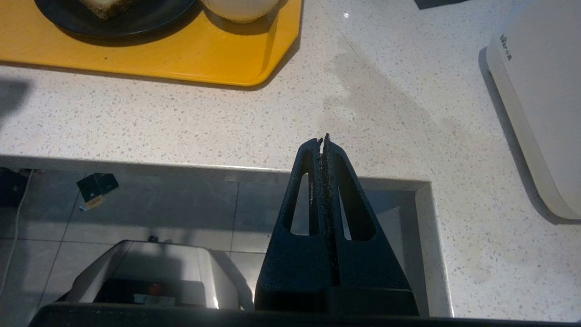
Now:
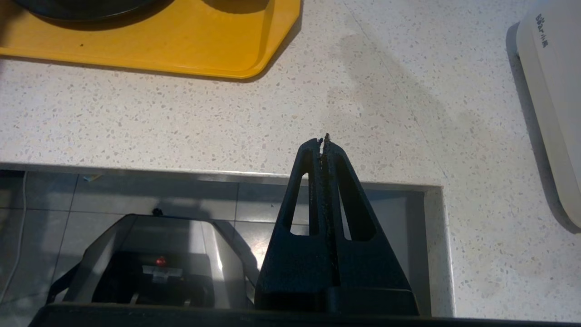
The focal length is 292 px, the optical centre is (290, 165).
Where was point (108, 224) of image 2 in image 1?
[100, 254]
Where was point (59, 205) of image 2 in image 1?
[51, 235]
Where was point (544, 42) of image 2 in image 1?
[509, 56]
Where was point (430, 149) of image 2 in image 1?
[417, 149]
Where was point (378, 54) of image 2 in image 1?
[368, 69]
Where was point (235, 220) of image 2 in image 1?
[231, 250]
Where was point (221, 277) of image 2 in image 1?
[215, 305]
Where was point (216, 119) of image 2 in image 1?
[223, 121]
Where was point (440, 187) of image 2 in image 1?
[429, 182]
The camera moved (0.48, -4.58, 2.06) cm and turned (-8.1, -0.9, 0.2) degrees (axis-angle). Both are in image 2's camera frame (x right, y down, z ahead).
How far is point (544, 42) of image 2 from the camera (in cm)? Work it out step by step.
In image 1: (509, 56)
Lens distortion: small
Corrected for the turn = (509, 56) rotated by (8.1, 0.9, -0.2) degrees = (531, 3)
Parallax in y = 3 - 42 = -39 px
Pixels from centre = 3 - 165 = -162 px
Depth = (focal length * move down - pixels from centre * move ahead) / parallax = (292 * (-4.58) - (-162) * 2.06) / (-39) = (-1337.36 - (-333.72)) / (-39) = -1003.64 / (-39) = 25.7 cm
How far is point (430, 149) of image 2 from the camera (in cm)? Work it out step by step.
In image 1: (417, 149)
Lens distortion: small
Corrected for the turn = (417, 149) rotated by (8.1, 0.9, -0.2) degrees = (425, 106)
Parallax in y = 106 - 149 = -43 px
Pixels from centre = 106 - 165 = -59 px
Depth = (focal length * move down - pixels from centre * move ahead) / parallax = (292 * (-4.58) - (-59) * 2.06) / (-43) = (-1337.36 - (-121.54)) / (-43) = -1215.82 / (-43) = 28.3 cm
